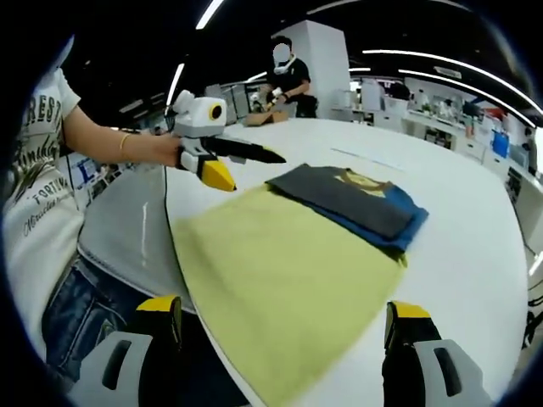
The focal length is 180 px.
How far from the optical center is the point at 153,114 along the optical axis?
11.453 feet

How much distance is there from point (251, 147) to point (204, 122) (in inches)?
3.42

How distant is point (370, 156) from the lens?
0.507 m

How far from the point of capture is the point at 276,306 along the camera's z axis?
19.5cm

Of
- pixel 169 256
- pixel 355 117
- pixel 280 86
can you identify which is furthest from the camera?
pixel 355 117

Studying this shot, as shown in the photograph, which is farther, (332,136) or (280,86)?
(280,86)

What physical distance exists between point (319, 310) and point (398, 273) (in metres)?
0.117

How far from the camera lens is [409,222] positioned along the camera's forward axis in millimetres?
252

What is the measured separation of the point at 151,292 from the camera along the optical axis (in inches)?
6.55

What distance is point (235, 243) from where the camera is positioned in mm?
290

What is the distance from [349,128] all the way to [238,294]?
38.80 inches

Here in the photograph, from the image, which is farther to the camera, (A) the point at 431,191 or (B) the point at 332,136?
(B) the point at 332,136

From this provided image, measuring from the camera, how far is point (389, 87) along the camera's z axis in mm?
3048

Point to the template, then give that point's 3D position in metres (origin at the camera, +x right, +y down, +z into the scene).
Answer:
(348,202), at (0.128, -0.028, 0.325)

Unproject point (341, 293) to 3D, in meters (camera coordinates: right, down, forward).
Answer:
(0.073, 0.092, 0.193)

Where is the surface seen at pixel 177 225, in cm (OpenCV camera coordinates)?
(-23.0, 2.0, 35.6)

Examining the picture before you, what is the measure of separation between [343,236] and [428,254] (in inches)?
5.68

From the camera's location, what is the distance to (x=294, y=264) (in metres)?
0.240
